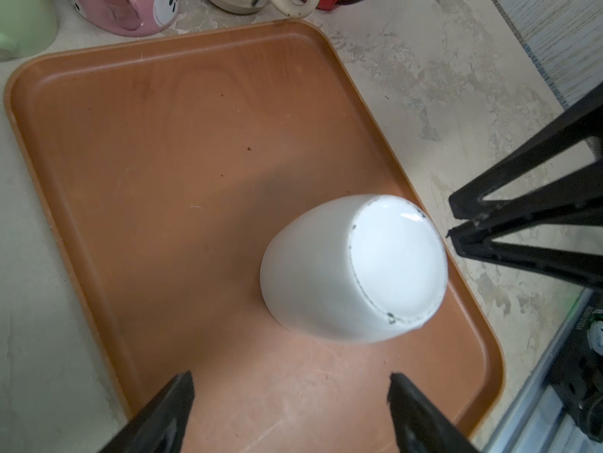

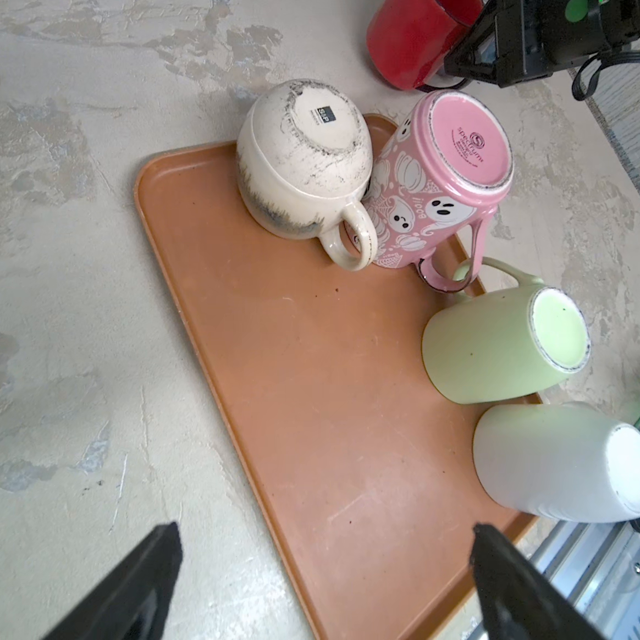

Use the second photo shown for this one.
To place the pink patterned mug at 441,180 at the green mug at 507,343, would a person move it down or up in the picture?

Down

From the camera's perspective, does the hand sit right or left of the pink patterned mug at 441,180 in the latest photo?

Left

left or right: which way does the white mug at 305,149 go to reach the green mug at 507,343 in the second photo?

Right

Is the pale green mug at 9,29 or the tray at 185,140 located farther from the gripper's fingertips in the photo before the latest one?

The pale green mug

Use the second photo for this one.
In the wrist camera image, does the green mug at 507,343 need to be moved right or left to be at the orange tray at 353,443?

Left

